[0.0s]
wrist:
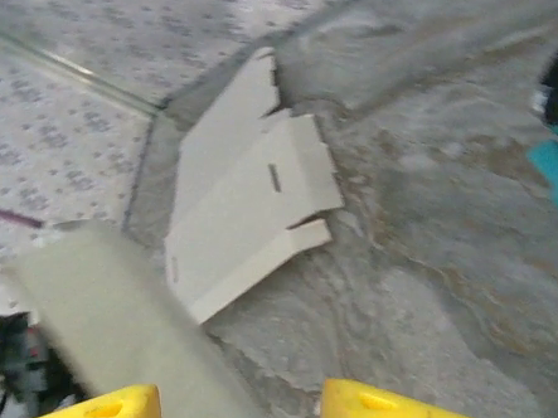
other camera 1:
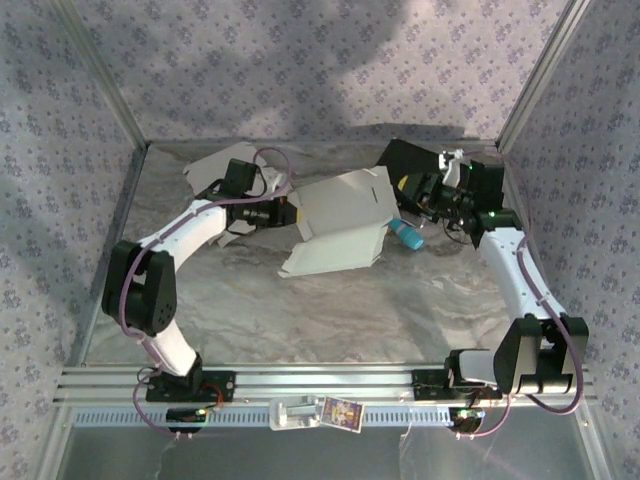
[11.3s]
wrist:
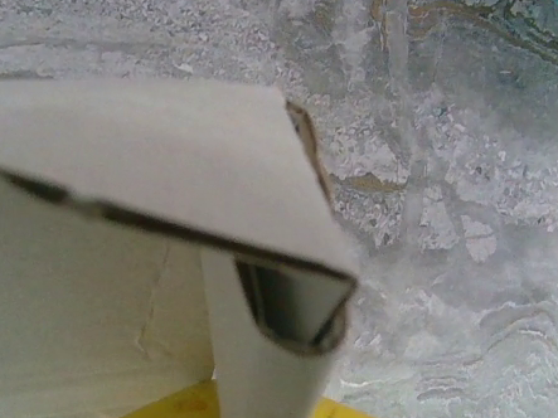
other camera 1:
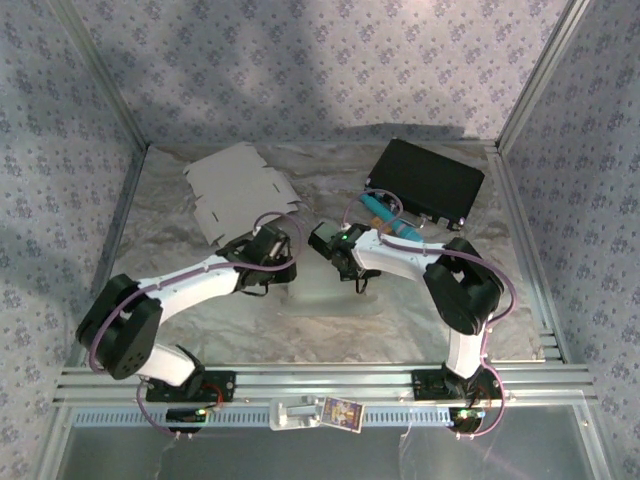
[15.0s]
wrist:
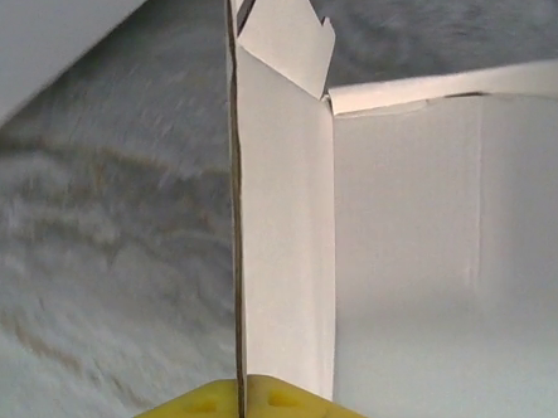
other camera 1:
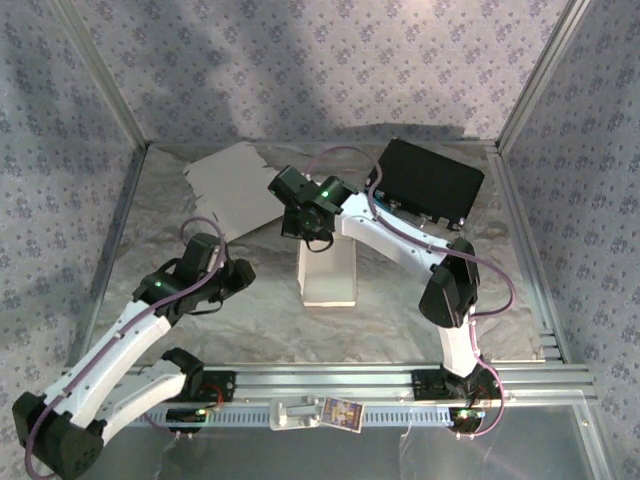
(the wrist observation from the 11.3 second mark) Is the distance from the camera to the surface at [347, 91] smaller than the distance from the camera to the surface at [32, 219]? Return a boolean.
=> False
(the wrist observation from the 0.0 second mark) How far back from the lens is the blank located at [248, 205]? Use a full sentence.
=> The range from the camera to the blank located at [248, 205] is 531 millimetres.
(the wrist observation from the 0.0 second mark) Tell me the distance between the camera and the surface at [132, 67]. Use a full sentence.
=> The surface at [132, 67] has a depth from the camera of 827 millimetres.
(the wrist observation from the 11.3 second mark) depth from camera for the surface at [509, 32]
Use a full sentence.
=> The range from the camera to the surface at [509, 32] is 161 millimetres.
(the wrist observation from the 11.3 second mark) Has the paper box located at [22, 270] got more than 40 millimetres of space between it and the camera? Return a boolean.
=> True
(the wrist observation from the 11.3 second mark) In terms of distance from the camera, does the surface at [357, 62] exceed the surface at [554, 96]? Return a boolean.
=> False
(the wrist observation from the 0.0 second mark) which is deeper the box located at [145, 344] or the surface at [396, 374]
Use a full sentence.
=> Of the box located at [145, 344] and the surface at [396, 374], the one sitting further away is the surface at [396, 374].
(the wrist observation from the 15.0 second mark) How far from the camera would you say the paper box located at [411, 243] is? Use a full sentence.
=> The paper box located at [411, 243] lies at roughly 254 millimetres from the camera.
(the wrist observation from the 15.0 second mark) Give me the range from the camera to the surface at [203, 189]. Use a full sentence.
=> The distance between the lens and the surface at [203, 189] is 271 millimetres.
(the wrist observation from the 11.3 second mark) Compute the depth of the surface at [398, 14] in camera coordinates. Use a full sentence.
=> Measured from the camera, the surface at [398, 14] is 146 millimetres away.
